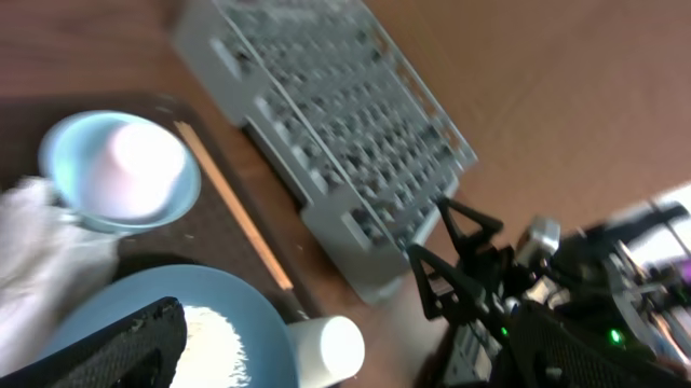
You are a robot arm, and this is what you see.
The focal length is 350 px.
How far do I shift left or right to line up with the white napkin at <58, 258>? Roughly is fine. Answer in a sentence.
=> Seen from the wrist camera, the white napkin at <58, 258> is offset from the fingertips by 227 mm left.
How far away is the small light blue bowl at <72, 143> from the hand's fingertips? Roughly is fine. Answer in a sentence.
=> From the fingertips, the distance to the small light blue bowl at <72, 143> comes to 319 mm.
Along the tool's pointing axis, how far past the tip is the white napkin at <58, 258>? Roughly is fine. Answer in a sentence.
=> Measured along the approach axis, the fingertips are short of the white napkin at <58, 258> by 151 mm.
